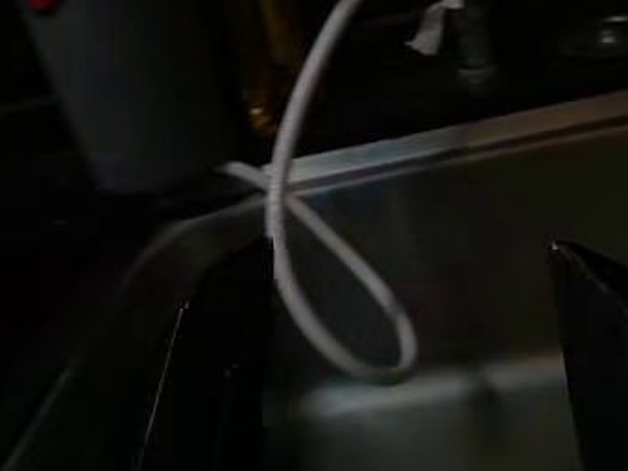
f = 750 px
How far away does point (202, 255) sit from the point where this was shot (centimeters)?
54.2 cm.
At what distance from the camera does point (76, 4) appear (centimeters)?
47.3 cm.
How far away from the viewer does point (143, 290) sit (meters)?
0.500 m.
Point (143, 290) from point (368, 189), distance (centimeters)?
16.7 cm.
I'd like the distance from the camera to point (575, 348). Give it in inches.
4.0 in.
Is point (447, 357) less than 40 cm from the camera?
No.
